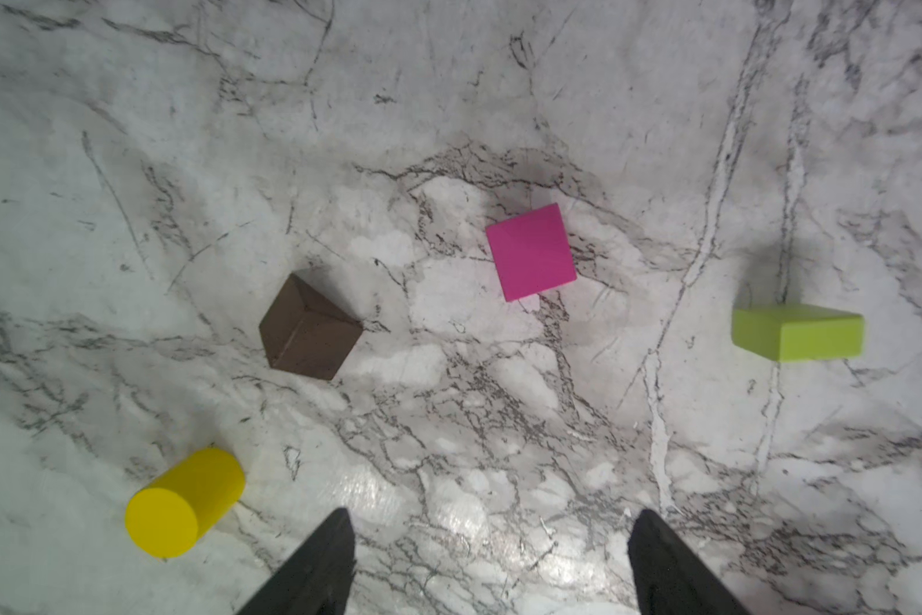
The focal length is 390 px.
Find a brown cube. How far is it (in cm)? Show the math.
Location: (309, 328)
Edge pixels: (267, 310), (344, 359)
Size in pixels = sqrt((344 - 267)^2 + (359 - 310)^2) = 91 px
True size ≈ 3.8 cm
Distance = focal length * true size / size in pixels = 390 * 3.8 / 91 = 16.3 cm
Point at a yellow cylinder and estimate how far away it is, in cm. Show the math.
Location: (183, 502)
Edge pixels: (165, 472), (207, 532)
Size in pixels = sqrt((207 - 165)^2 + (532 - 472)^2) = 73 px
True size ≈ 2.9 cm
Distance = focal length * true size / size in pixels = 390 * 2.9 / 73 = 15.5 cm
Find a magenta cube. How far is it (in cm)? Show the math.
Location: (530, 252)
Edge pixels: (495, 263), (568, 242)
Size in pixels = sqrt((568 - 495)^2 + (263 - 242)^2) = 76 px
True size ≈ 3.0 cm
Distance = focal length * true size / size in pixels = 390 * 3.0 / 76 = 15.4 cm
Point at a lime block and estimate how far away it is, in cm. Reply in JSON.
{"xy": [797, 331], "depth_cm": 14.2}
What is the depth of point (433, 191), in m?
0.17
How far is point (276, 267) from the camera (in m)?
0.17
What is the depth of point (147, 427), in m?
0.18
